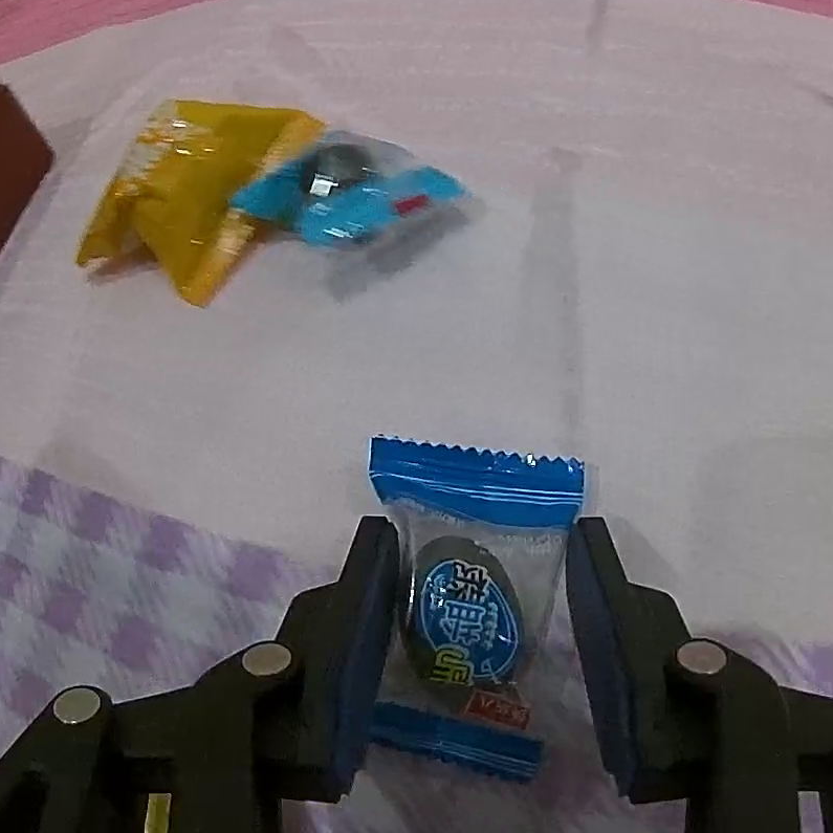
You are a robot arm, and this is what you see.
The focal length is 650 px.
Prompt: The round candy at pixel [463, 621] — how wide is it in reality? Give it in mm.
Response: 18 millimeters

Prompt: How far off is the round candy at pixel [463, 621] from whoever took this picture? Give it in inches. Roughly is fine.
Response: 4 inches

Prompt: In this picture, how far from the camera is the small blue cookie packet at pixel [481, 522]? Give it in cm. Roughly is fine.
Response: 11 centimeters

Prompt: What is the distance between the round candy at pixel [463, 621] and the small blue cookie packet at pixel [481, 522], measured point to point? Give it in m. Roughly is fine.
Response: 0.02 meters

